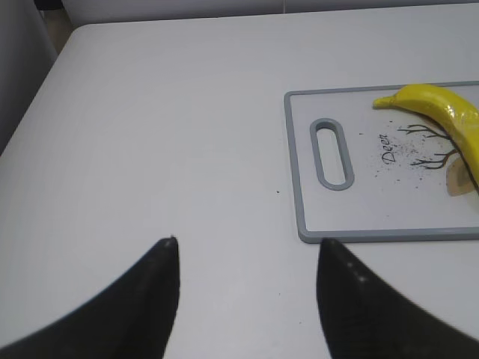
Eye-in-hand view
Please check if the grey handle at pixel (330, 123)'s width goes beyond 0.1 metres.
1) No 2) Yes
1
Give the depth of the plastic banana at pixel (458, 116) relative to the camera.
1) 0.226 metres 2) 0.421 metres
2
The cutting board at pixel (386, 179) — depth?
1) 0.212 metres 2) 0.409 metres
2
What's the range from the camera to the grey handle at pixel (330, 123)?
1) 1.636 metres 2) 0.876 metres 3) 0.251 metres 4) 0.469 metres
4
